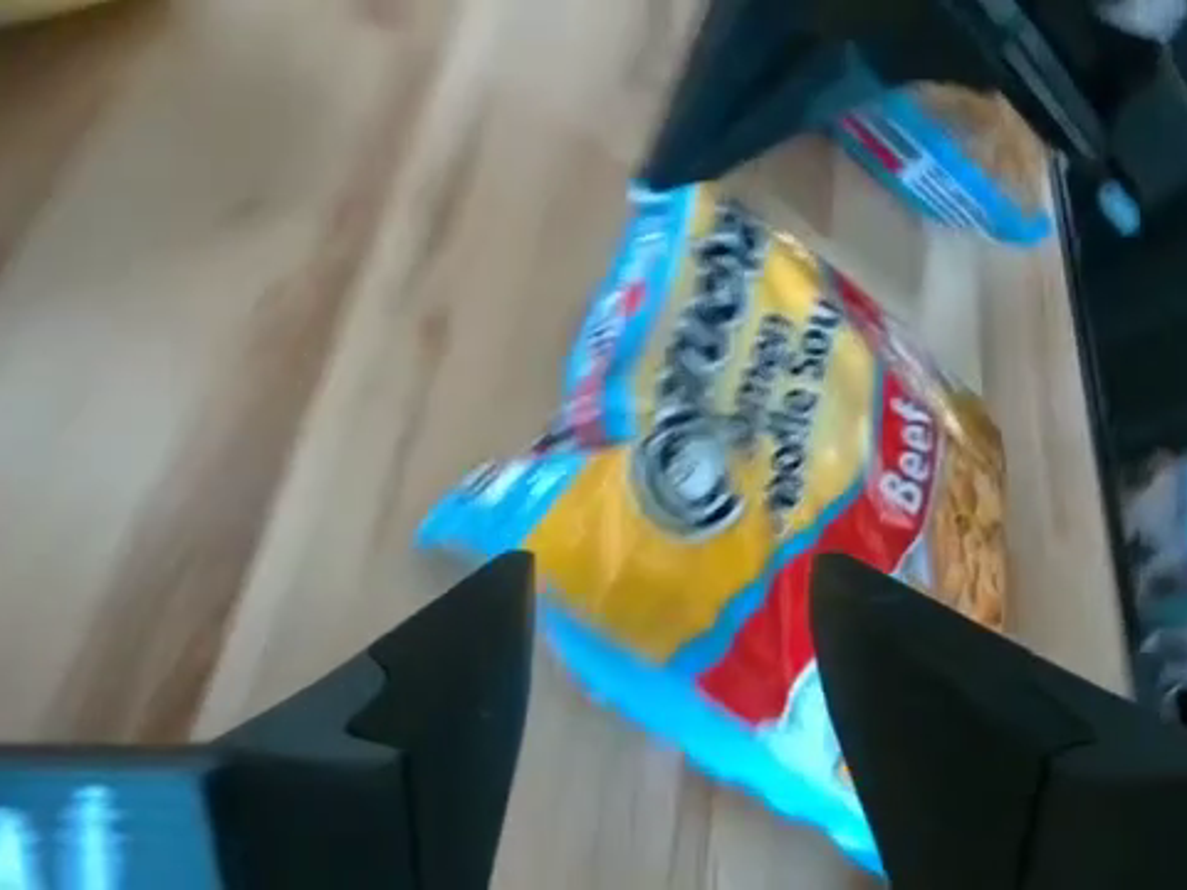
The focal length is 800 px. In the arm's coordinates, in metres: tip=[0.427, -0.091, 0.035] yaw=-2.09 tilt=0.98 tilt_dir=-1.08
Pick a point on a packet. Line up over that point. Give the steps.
Packet: pixel (767, 483)
Spot straight below the gripper: (617, 612)
Offset right in the image ≈ 0.025 m
Offset up in the image ≈ 0.025 m
Image right, in the arm's axes = (cos(yaw), sin(yaw)) = (cos(-2.09), sin(-2.09)) = (-0.496, -0.868)
Image up, in the arm's axes = (-sin(yaw), cos(yaw)) = (0.868, -0.496)
Move = offset right × image right + offset up × image up = 0.025 × (-0.496, -0.868) + 0.025 × (0.868, -0.496) = (0.009, -0.034) m
New position = tip + move = (0.427, -0.091) + (0.009, -0.034) = (0.436, -0.125) m
Length of the move = √(0.009² + (-0.034)²) = 0.035 m
Lined up before moving (within 0.02 m)? 0.035 ≥ 0.02, so no
